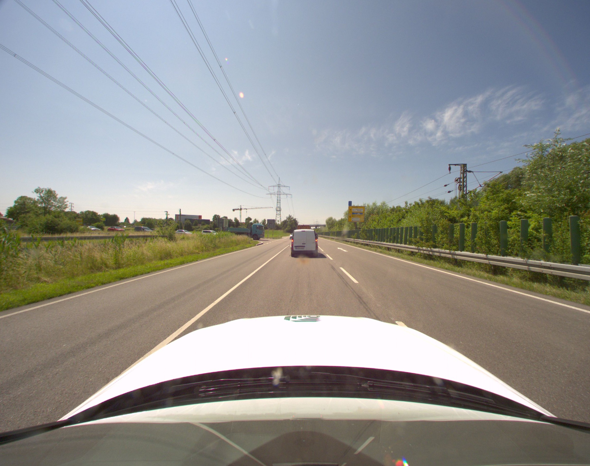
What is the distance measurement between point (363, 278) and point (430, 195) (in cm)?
1372

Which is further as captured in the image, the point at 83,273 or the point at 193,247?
the point at 193,247

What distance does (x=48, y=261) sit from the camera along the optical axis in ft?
25.5

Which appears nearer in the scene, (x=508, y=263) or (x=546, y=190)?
(x=508, y=263)

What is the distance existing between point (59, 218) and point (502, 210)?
6478cm

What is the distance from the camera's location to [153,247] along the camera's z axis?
13011 millimetres

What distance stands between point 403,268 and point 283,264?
5.38 m

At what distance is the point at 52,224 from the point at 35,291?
54.4 m

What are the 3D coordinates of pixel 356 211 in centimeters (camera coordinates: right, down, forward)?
(901, -322, 3484)

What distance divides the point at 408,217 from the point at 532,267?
12418mm

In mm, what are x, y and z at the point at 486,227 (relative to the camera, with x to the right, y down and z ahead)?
(6923, -152, 8177)

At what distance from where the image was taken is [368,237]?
2293cm

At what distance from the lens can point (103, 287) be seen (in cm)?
641

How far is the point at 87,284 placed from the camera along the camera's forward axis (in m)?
6.51

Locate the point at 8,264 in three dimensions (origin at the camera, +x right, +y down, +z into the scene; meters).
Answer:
(-8.21, 0.92, 6.24)

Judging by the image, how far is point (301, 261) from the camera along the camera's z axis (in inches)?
466

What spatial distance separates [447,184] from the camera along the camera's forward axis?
2495 centimetres

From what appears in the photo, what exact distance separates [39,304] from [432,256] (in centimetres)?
1457

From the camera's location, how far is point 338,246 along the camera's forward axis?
23.8m

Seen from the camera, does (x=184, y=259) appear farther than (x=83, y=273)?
Yes

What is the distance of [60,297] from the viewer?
5.56 metres

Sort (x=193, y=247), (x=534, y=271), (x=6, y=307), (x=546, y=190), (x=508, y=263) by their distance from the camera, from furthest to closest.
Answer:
(x=193, y=247) > (x=546, y=190) > (x=508, y=263) > (x=534, y=271) > (x=6, y=307)

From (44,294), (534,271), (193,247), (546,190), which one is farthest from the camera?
(193,247)
